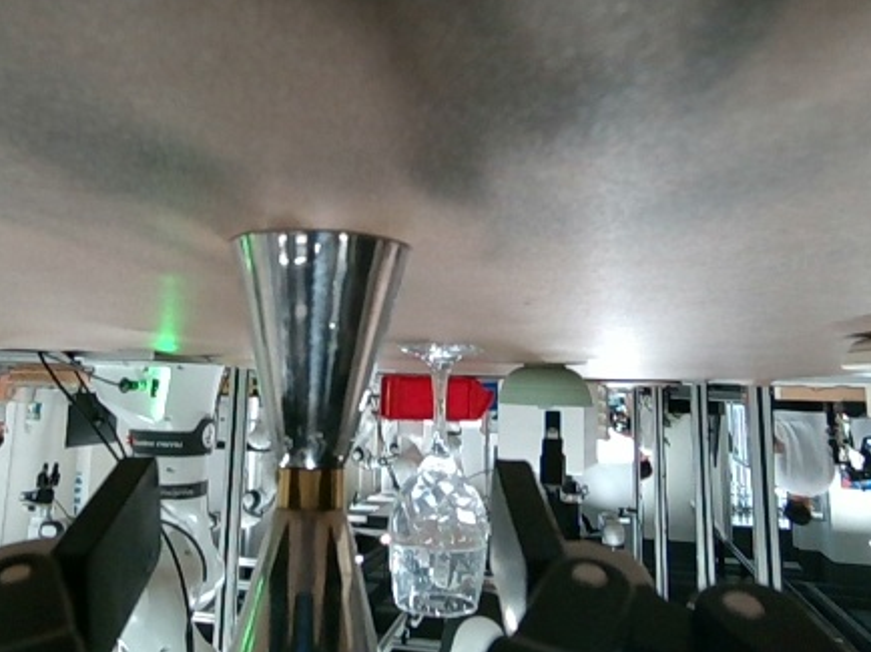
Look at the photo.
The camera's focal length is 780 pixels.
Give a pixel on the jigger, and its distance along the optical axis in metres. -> (310, 420), 0.167m
